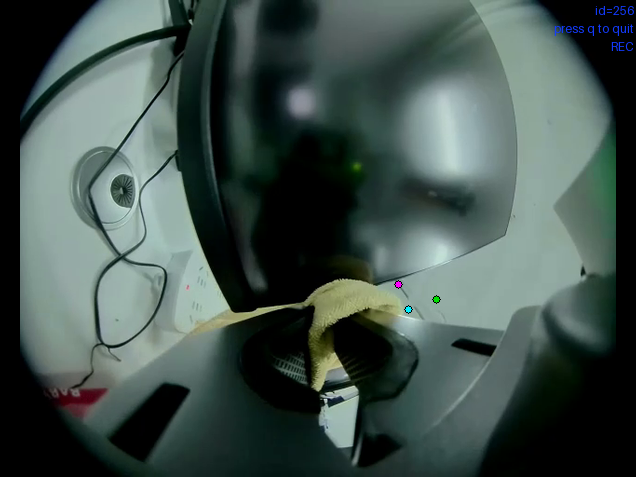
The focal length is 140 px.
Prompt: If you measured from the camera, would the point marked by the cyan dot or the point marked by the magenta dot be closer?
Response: the point marked by the cyan dot

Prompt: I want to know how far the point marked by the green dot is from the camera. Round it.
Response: 2.5 meters

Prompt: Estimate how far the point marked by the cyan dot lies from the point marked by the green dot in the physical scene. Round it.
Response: 0.8 meters

